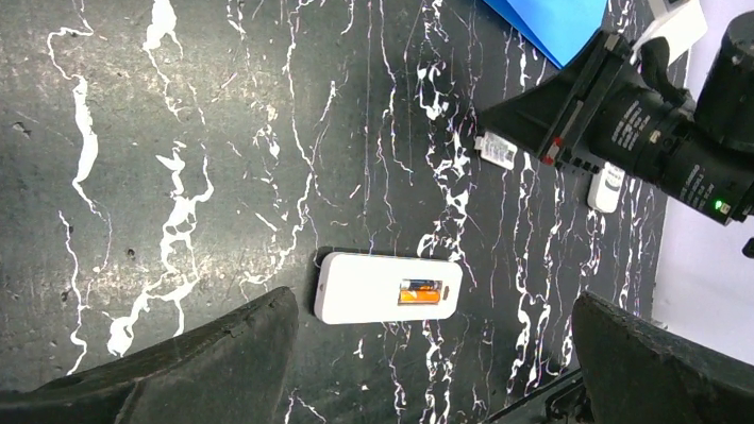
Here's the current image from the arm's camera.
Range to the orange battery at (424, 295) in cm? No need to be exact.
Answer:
37
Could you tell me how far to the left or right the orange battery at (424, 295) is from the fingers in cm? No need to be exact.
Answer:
left 1
